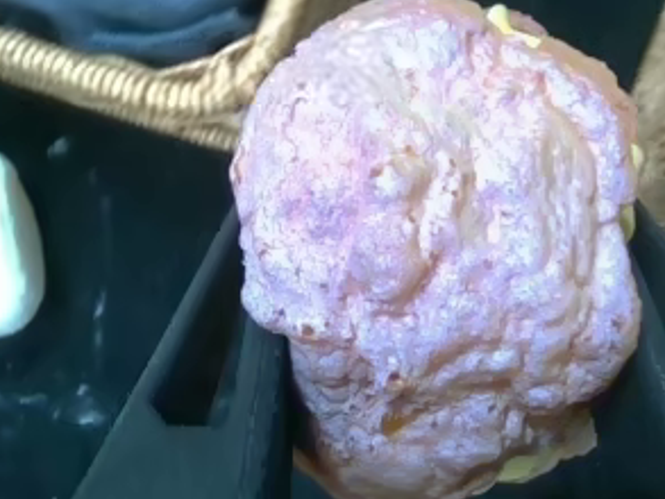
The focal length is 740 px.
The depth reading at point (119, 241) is 9.9 in.
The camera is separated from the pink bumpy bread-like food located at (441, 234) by 3.0 in.
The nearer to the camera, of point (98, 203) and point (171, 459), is point (171, 459).
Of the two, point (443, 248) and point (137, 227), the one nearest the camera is point (443, 248).
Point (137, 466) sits 2.9 in from the camera.
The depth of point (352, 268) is 3.1 in.
